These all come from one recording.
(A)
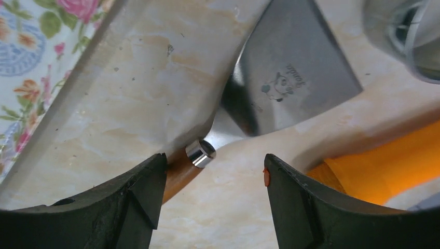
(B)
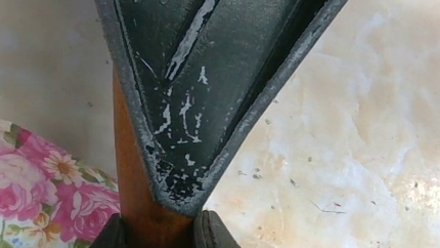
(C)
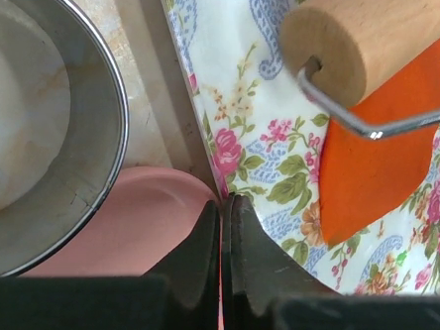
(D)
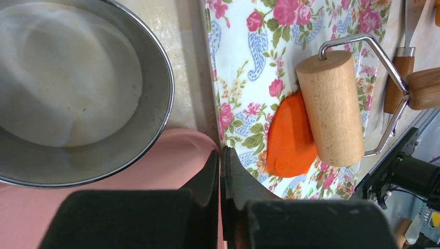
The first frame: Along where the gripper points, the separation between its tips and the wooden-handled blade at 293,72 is 0.028 m.
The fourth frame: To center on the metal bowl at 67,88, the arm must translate left.
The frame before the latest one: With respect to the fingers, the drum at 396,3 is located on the right.
